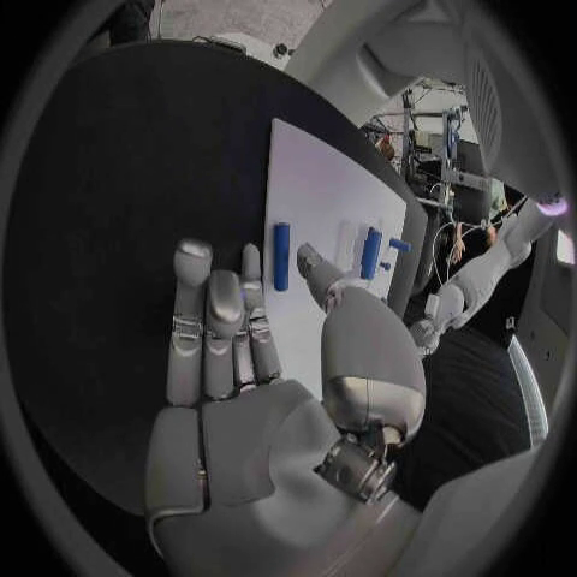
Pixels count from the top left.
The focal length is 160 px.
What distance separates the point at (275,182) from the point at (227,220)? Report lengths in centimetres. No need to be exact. Roughly 5 cm.
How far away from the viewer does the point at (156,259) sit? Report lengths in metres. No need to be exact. Roughly 0.10 m.
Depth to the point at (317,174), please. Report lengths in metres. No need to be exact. Roughly 0.15 m.
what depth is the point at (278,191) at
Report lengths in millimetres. Roughly 133 mm.
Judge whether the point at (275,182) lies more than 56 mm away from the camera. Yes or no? Yes.
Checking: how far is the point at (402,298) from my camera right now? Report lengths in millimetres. Roughly 533 mm.
